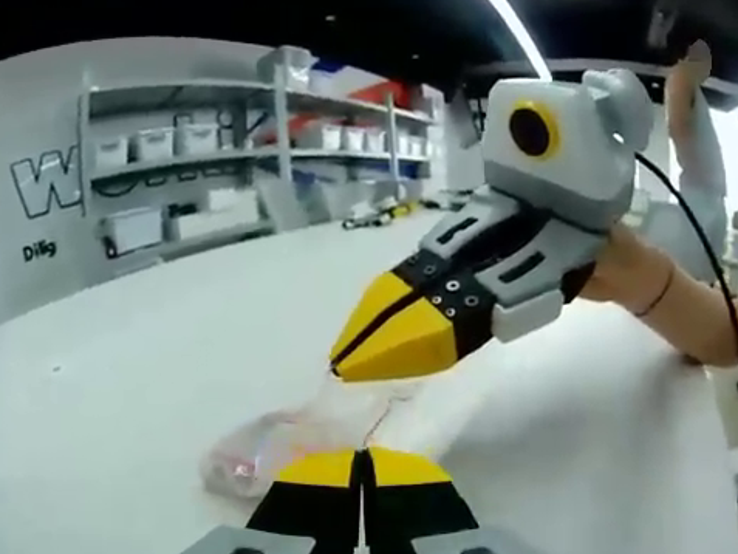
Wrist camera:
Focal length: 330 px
Q: The spot at (420, 181) vs the spot at (174, 361), which is nearer the lens?
A: the spot at (174, 361)
Q: Is the spot at (186, 56) nearer than 100 centimetres to the camera or not? Reply YES or NO.
A: NO
Q: is the spot at (373, 314) nearer to camera compared to the spot at (317, 246)
Reply YES or NO.
A: YES
